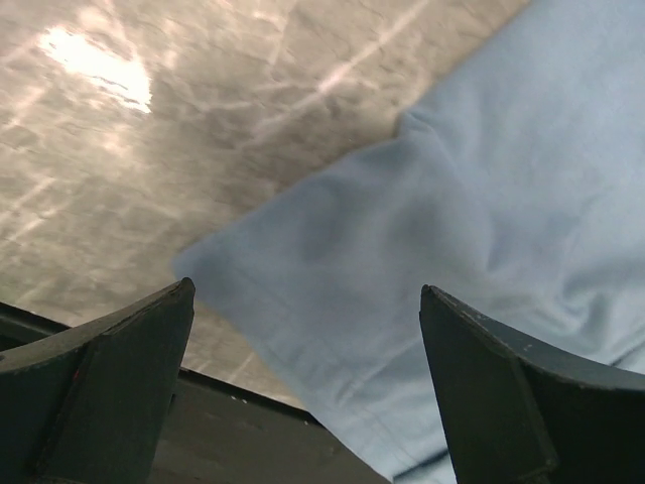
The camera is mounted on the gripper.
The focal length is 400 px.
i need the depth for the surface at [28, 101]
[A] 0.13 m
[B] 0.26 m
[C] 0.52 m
A
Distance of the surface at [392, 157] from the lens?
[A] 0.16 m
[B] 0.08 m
A
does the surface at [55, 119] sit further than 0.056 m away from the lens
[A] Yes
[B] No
A
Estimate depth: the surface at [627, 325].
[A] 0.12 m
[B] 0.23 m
B
